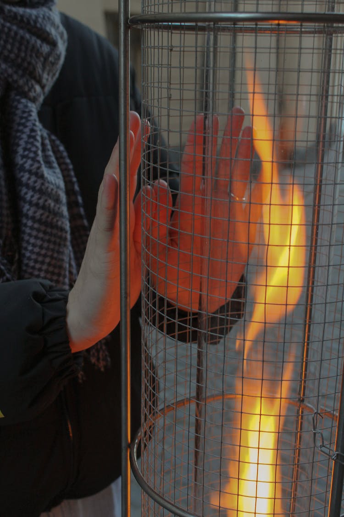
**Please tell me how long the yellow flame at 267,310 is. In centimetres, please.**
36cm.

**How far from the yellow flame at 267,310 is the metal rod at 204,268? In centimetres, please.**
8cm.

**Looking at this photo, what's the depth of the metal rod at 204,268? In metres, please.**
0.82m.

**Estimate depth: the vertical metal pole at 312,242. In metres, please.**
0.77m.

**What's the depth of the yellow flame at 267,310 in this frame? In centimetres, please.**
76cm.

